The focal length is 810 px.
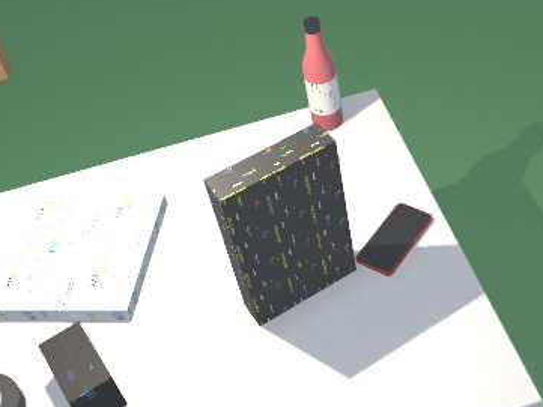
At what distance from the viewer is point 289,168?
1079 millimetres

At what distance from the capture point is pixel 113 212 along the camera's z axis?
143.9 centimetres

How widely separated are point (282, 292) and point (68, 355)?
1.038ft

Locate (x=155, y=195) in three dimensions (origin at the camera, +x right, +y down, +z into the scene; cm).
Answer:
(-20.3, -1.4, 144.9)

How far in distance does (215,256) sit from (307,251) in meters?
0.220

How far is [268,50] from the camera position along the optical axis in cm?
276.5

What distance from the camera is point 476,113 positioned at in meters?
2.374

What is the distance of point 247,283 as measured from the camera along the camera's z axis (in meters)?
1.177

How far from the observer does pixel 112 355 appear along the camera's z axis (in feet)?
4.165

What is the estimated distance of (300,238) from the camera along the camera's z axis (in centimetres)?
117.6

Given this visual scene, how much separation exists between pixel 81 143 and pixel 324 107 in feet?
4.266

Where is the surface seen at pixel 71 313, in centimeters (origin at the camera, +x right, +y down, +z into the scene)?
(-31.3, 17.1, 131.3)

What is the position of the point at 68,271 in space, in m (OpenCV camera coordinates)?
(-0.331, 0.110, 1.364)

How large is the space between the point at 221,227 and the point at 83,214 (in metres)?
0.410

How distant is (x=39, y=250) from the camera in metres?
1.408

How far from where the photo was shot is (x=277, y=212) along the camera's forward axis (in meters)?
1.119
